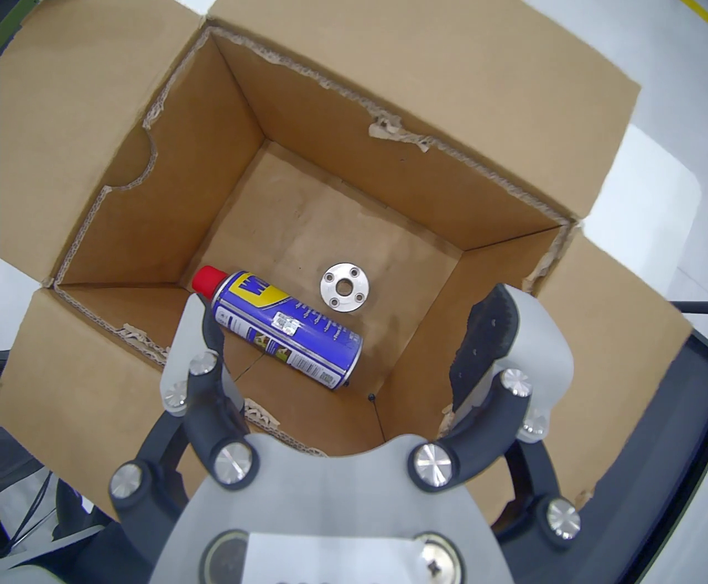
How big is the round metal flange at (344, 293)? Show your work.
Physical size ≈ 5.7 cm
Endpoints: (344, 262), (344, 312)
Size in pixels = 312 − 262 = 50 px
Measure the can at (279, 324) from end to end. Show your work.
Physical size ≈ 19.6 cm
Endpoints: (195, 276), (353, 367)
Size in pixels = √((353 − 195)² + (367 − 276)²) = 182 px
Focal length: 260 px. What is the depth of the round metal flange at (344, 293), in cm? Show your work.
Depth = focal length × physical size ÷ size in pixels = 260 × 5.7 ÷ 50 = 29.6 cm
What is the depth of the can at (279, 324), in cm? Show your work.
Depth = focal length × physical size ÷ size in pixels = 260 × 19.6 ÷ 182 = 28.0 cm
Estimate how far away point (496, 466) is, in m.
0.176
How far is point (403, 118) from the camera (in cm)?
17.5
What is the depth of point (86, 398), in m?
0.171
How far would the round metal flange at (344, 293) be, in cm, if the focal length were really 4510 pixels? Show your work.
Depth = focal length × physical size ÷ size in pixels = 4510 × 5.7 ÷ 50 = 514.1 cm
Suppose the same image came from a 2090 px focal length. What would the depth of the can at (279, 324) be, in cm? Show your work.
Depth = focal length × physical size ÷ size in pixels = 2090 × 19.6 ÷ 182 = 225.1 cm
